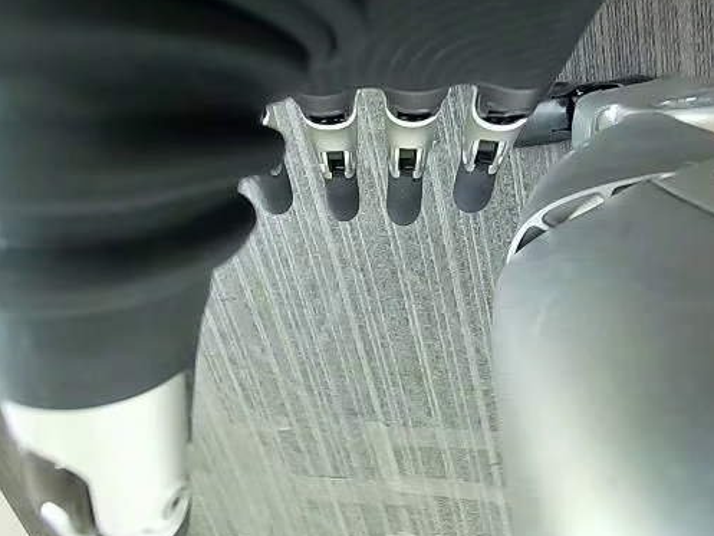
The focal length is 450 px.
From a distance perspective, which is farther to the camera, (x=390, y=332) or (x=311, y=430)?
(x=311, y=430)

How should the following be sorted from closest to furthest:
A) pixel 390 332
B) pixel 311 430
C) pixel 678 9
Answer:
pixel 678 9 → pixel 390 332 → pixel 311 430

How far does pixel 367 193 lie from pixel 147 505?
622 millimetres

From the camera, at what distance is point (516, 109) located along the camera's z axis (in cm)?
11.9

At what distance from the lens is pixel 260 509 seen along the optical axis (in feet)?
3.507

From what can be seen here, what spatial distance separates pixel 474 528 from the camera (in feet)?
2.787

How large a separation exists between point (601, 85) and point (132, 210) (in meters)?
0.592

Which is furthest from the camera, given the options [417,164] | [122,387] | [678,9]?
[678,9]

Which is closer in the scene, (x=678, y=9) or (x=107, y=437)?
(x=107, y=437)

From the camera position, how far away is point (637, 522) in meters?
0.081

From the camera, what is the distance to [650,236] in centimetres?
12.3

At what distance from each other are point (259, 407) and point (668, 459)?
3.067 feet

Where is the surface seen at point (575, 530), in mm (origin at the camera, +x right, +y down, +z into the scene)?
(44, 53, 90)

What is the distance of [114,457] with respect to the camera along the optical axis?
0.070 meters

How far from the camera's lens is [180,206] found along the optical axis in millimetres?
62

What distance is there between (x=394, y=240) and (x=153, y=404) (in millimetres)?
630

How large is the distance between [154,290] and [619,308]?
0.104 m

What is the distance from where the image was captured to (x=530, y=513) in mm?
106

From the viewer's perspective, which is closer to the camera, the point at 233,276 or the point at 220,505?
the point at 233,276

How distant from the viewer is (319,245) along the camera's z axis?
74.4cm

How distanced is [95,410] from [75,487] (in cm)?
1.3

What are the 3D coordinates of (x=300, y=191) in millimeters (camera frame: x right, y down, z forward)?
(-89, -121, 719)

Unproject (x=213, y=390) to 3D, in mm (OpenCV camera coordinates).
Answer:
(-306, 262, 975)
